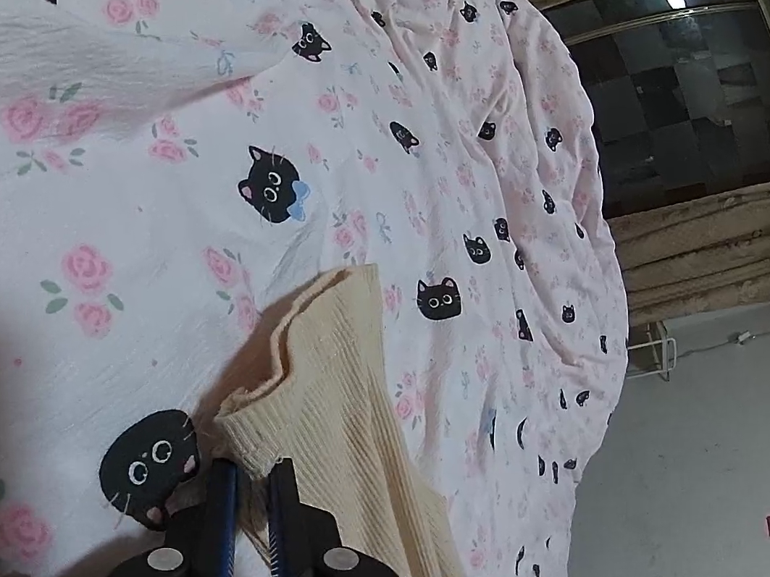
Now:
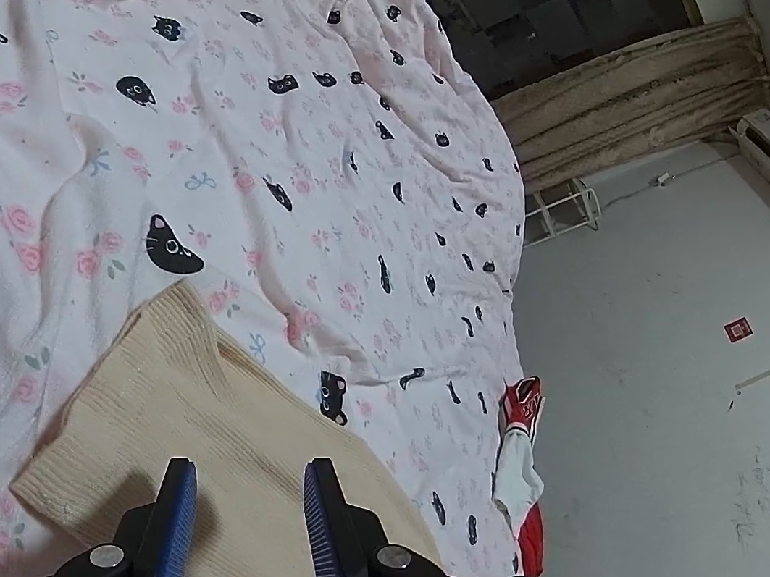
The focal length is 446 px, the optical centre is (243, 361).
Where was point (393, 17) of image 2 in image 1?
[552, 145]
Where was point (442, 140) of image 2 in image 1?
[568, 315]
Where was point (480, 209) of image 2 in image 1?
[581, 397]
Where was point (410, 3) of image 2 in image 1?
[575, 131]
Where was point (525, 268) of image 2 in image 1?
hidden
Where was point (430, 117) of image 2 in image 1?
[563, 284]
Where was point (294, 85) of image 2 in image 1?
[456, 303]
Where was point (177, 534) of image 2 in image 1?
on the gripper
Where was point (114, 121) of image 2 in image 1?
out of view
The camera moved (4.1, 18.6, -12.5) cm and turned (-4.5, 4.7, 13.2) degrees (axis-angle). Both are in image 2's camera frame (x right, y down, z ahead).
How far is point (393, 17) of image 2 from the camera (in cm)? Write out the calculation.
Same point in image 1: (552, 145)
Lens distortion: too large to triangulate
Depth by eye ≈ 57.8 cm
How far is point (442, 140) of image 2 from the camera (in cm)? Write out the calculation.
Same point in image 1: (568, 315)
Lens distortion: too large to triangulate
Depth by eye ≈ 67.8 cm
